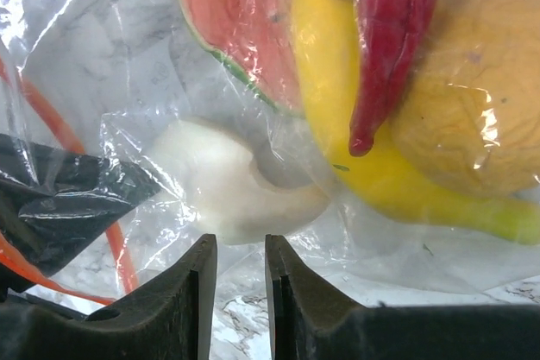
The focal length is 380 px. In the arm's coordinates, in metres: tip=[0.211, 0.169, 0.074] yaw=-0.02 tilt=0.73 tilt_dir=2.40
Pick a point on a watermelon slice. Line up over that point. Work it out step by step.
Watermelon slice: at (236, 15)
Spot straight below the gripper: (287, 207)
Error right in the picture ≈ -0.022 m
Error up in the picture ≈ 0.083 m
Picture right, in the arm's axes = (cos(yaw), sin(yaw)) = (cos(-0.02), sin(-0.02)) = (1.000, -0.020)
Picture up, in the arm's axes = (-sin(yaw), cos(yaw)) = (0.020, 1.000)
Move = error right * picture right + error up * picture up = -0.022 * (1.000, -0.020) + 0.083 * (0.020, 1.000) = (-0.020, 0.083) m
Target = tip + move = (0.211, 0.169) + (-0.020, 0.083) = (0.191, 0.252) m
Length of the move = sqrt((-0.020)^2 + 0.083^2) = 0.085 m
Lined up already (within 0.02 m)? 0.085 >= 0.02, so no
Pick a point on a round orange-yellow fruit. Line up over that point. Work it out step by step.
Round orange-yellow fruit: at (504, 115)
Spot straight below the gripper: (287, 207)
Error right in the picture ≈ 0.078 m
Error up in the picture ≈ 0.057 m
Picture right, in the arm's axes = (cos(yaw), sin(yaw)) = (cos(-0.02), sin(-0.02)) = (1.000, -0.020)
Picture up, in the arm's axes = (-sin(yaw), cos(yaw)) = (0.020, 1.000)
Move = error right * picture right + error up * picture up = 0.078 * (1.000, -0.020) + 0.057 * (0.020, 1.000) = (0.079, 0.055) m
Target = tip + move = (0.211, 0.169) + (0.079, 0.055) = (0.290, 0.224) m
Length of the move = sqrt(0.079^2 + 0.055^2) = 0.096 m
Lined up already (within 0.02 m)? 0.096 >= 0.02, so no
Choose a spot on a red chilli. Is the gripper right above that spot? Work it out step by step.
Red chilli: at (394, 7)
Spot straight below the gripper: (287, 207)
Error right in the picture ≈ 0.048 m
Error up in the picture ≈ 0.082 m
Picture right, in the arm's axes = (cos(yaw), sin(yaw)) = (cos(-0.02), sin(-0.02)) = (1.000, -0.020)
Picture up, in the arm's axes = (-sin(yaw), cos(yaw)) = (0.020, 1.000)
Move = error right * picture right + error up * picture up = 0.048 * (1.000, -0.020) + 0.082 * (0.020, 1.000) = (0.050, 0.081) m
Target = tip + move = (0.211, 0.169) + (0.050, 0.081) = (0.261, 0.250) m
Length of the move = sqrt(0.050^2 + 0.081^2) = 0.095 m
Lined up (within 0.02 m)? 0.095 >= 0.02, so no
